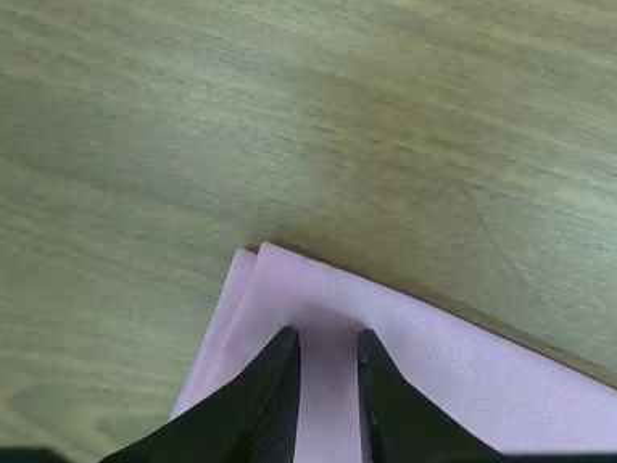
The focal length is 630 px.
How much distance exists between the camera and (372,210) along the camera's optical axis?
0.494ft

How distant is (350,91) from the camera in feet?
0.483

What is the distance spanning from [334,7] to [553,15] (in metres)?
0.049

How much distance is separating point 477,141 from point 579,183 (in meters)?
0.026

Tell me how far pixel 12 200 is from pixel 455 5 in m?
0.114

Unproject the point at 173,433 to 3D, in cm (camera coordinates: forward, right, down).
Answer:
(8.5, -1.8, 2.7)

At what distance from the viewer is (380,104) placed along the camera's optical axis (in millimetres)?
147

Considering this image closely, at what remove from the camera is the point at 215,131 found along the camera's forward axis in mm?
151

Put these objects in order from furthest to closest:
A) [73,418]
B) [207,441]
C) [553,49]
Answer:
[73,418], [553,49], [207,441]

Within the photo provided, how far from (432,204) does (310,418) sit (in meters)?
0.061

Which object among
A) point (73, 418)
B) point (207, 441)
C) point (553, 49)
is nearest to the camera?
point (207, 441)

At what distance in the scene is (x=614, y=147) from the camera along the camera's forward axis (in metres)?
0.144

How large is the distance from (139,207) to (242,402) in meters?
0.073

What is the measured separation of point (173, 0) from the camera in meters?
0.148

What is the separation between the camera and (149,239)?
15.6 centimetres

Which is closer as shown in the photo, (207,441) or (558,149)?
(207,441)

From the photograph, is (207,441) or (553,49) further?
(553,49)

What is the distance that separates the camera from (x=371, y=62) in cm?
14.6

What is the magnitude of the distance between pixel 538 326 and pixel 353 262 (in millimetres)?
49

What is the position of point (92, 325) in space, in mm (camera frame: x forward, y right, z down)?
(161, -54, 24)

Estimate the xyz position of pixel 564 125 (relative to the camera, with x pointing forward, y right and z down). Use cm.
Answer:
(14.4, 6.0, -2.5)

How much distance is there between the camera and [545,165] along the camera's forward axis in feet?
0.478
